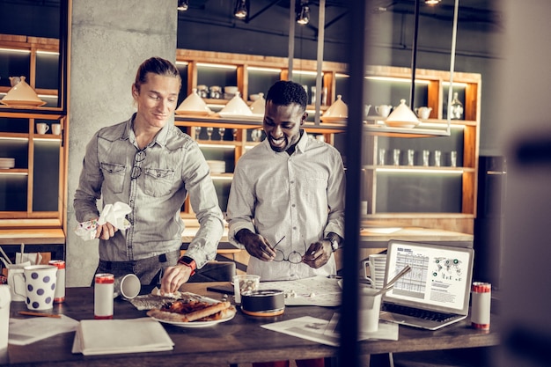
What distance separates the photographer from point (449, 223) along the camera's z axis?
7840mm

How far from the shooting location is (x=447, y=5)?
27.6 feet

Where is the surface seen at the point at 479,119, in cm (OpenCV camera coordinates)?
(284, -90, 801)

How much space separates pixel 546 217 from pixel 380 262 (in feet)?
6.94

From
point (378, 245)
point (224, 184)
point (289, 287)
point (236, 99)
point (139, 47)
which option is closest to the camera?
point (289, 287)

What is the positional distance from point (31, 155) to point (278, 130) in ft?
15.0

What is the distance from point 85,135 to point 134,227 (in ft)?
5.81

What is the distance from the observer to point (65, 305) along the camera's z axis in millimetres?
2027

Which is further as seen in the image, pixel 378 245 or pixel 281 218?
pixel 378 245

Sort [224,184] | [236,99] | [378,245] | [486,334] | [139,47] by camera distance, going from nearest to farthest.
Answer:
[486,334] < [139,47] < [236,99] < [378,245] < [224,184]

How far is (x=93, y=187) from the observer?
2.55 meters

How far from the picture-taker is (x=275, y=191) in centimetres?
268

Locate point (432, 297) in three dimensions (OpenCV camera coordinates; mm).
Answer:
(566, 412, 2068)

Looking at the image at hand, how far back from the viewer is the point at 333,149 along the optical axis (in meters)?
2.83

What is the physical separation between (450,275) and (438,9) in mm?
7325

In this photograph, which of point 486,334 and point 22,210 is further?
point 22,210

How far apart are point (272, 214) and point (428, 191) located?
19.9ft

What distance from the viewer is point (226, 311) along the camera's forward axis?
185cm

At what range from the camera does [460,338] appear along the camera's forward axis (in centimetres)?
181

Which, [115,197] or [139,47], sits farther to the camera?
[139,47]

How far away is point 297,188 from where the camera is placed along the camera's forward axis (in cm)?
267

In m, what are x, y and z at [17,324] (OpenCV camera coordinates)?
(-0.79, 0.43, 1.75)

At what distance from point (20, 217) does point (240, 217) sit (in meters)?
4.48
